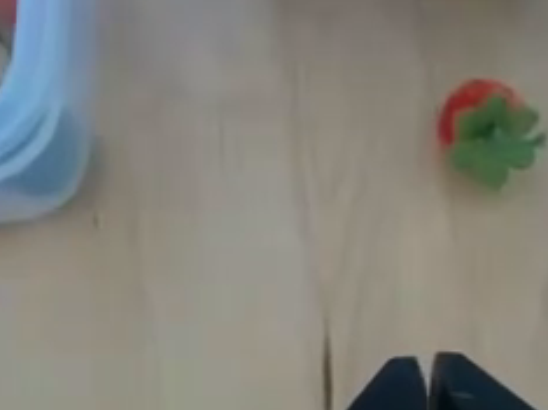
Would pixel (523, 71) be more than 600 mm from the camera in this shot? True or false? False.
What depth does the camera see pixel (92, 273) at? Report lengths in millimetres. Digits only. 223
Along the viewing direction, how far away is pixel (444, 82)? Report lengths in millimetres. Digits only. 238
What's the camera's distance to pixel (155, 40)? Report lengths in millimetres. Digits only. 245
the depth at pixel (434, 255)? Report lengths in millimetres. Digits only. 221
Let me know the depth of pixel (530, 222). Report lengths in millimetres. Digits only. 223
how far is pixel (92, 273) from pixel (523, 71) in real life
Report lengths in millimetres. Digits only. 147
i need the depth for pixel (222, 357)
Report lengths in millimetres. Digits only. 214
